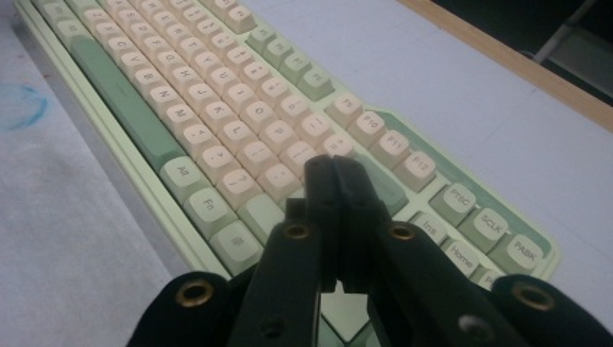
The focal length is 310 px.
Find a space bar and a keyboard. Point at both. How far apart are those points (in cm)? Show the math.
Space bar: at (158, 146), depth ≈ 16.2 cm
Keyboard: at (213, 106), depth ≈ 18.1 cm
Difference across the image ≈ 3.4 cm
Depth difference = 18.1 − 16.2 = 1.9 cm
Total distance = √(difference across the image² + depth difference²) = √(3.4² + 1.9²) = 3.9 cm
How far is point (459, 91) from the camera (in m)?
0.286
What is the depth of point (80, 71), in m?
0.192
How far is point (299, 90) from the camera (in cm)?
20.3
